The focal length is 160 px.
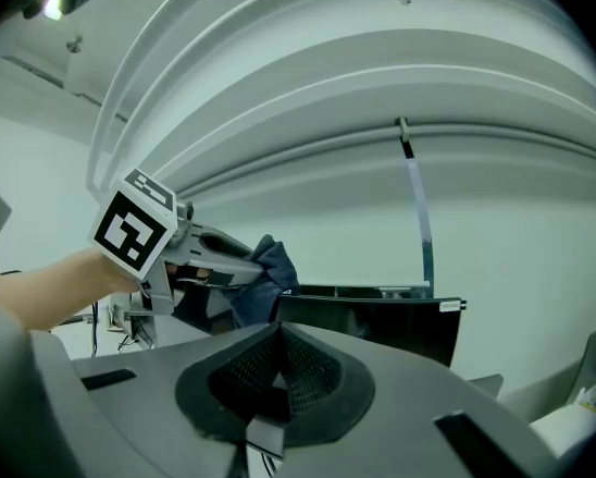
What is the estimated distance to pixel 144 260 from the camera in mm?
103

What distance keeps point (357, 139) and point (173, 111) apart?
108.1 centimetres

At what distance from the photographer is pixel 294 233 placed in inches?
26.85

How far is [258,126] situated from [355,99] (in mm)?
386

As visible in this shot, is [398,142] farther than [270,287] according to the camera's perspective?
Yes

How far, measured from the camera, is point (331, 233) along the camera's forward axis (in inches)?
24.55

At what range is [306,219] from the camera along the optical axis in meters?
0.672

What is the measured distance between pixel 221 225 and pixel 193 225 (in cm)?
73.8

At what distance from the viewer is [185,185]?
993 mm

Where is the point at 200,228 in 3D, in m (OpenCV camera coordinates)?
(-0.127, -0.015, 0.193)

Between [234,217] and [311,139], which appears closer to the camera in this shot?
[311,139]

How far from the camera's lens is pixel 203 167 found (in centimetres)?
82.0

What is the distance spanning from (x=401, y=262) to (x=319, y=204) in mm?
377

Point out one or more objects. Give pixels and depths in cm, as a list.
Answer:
- black monitor [380, 318]: 14.8 cm

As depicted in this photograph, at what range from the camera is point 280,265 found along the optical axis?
212 millimetres

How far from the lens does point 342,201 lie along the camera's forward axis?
62.6cm

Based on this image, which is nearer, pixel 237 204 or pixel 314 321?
pixel 314 321

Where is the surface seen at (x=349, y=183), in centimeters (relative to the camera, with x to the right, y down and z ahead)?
(20.6, -21.9, 62.5)
